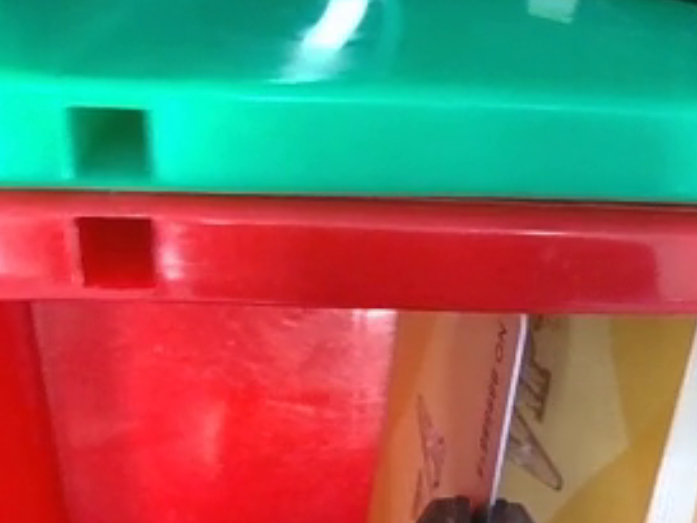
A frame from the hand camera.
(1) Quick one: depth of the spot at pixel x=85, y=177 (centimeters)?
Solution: 9.5 cm
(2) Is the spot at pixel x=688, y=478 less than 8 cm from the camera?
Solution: nope
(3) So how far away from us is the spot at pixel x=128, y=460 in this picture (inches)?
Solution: 7.7 in
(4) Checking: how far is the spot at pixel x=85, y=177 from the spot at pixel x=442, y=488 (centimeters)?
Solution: 9.9 cm
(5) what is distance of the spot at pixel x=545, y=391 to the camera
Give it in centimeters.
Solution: 16.3 cm
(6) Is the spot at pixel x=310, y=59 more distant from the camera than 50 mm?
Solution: yep
